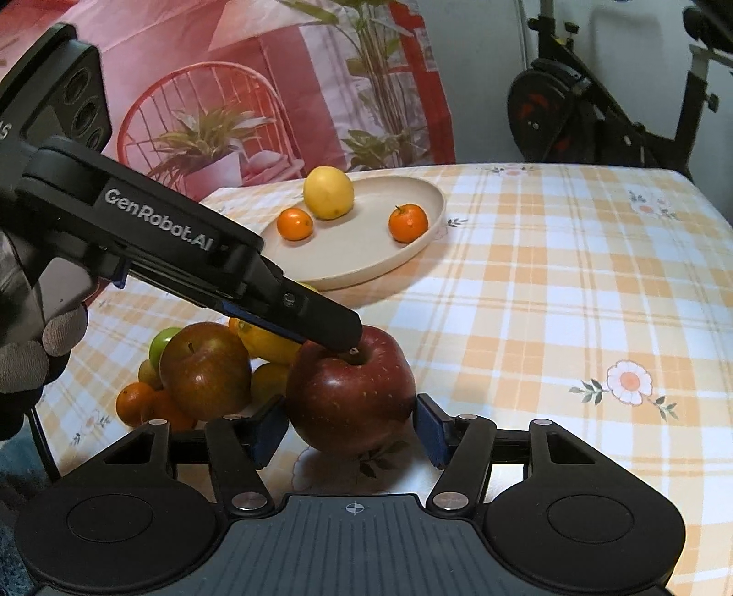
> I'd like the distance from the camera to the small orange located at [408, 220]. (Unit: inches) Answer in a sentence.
In camera coordinates, the small orange located at [408, 220] has a depth of 11.0 inches.
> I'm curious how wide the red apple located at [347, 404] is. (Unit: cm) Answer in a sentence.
The real width of the red apple located at [347, 404] is roughly 5.2 centimeters.
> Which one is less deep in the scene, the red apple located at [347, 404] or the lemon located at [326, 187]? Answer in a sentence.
Measured from the camera, the closer of the red apple located at [347, 404] and the lemon located at [326, 187] is the red apple.
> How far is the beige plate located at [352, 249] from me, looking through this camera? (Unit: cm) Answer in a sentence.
The distance between the lens and the beige plate located at [352, 249] is 31.5 centimeters.
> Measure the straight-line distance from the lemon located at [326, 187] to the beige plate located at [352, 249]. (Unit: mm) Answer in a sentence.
The distance separating the lemon located at [326, 187] and the beige plate located at [352, 249] is roughly 84 millimeters.
